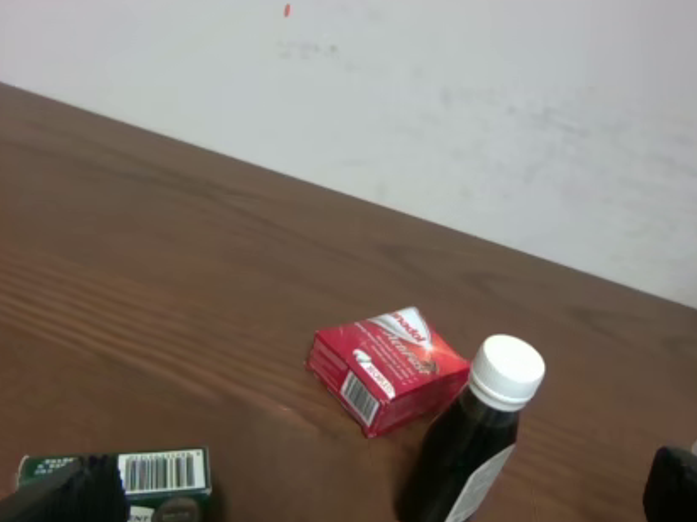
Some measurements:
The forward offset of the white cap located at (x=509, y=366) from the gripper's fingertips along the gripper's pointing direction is 13.1 cm.
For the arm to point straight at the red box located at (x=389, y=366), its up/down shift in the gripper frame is 11.9 cm down.
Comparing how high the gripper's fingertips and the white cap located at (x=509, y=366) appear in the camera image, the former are lower.
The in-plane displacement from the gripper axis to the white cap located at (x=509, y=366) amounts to 6.1 cm to the right and 6.7 cm down.
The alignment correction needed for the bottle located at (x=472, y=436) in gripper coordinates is 4.7 cm to the right and 10.3 cm down.
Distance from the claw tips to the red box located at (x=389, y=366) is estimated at 24.0 cm.
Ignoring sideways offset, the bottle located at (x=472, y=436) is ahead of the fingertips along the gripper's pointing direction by 12.7 cm.
